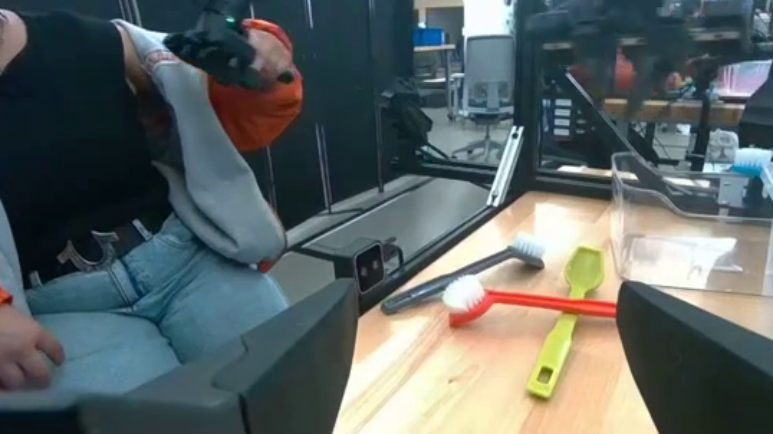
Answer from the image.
Query: side-to-side offset of the handle near (404, 301) from fingertips
Result: 5.1 cm left
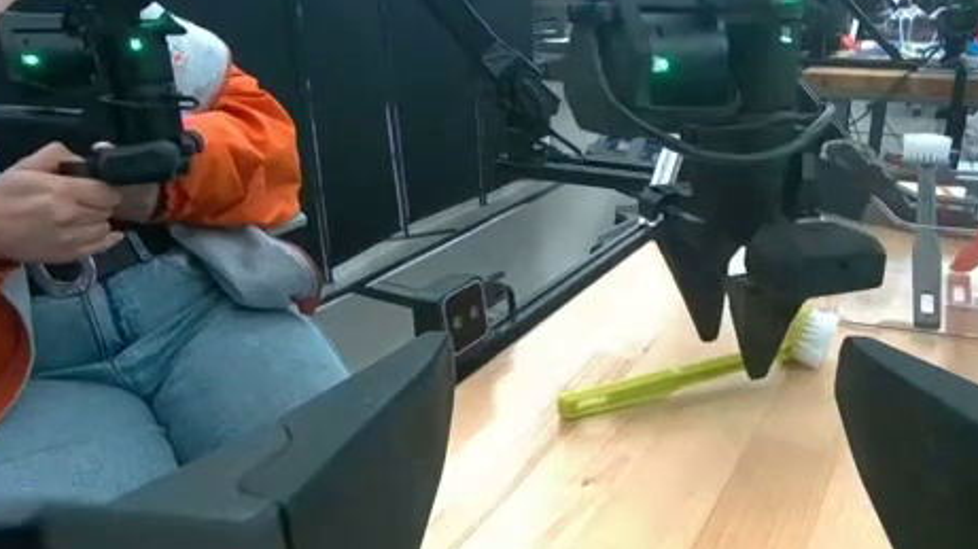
Query: side-to-side offset of the brush near (809, 338) from fingertips
Result: 14.1 cm right
